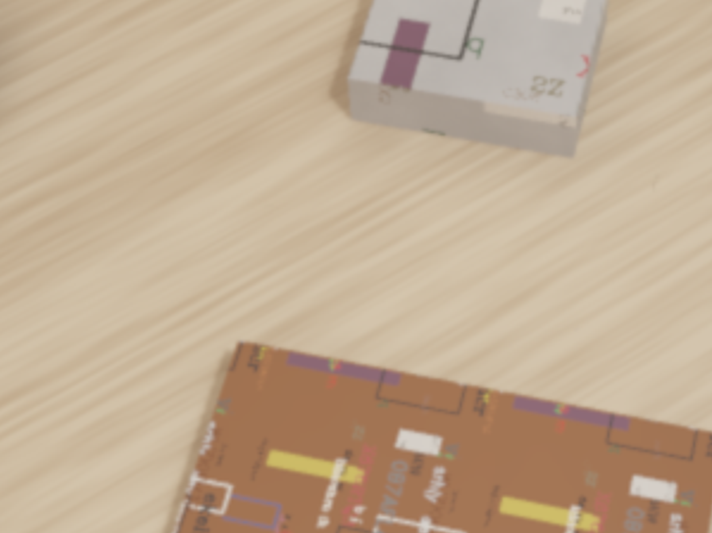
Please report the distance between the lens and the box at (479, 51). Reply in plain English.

Looks like 77.0 centimeters.

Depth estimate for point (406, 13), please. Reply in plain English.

Approximately 78.2 centimeters.

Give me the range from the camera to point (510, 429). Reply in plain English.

Estimated at 69.1 centimeters.

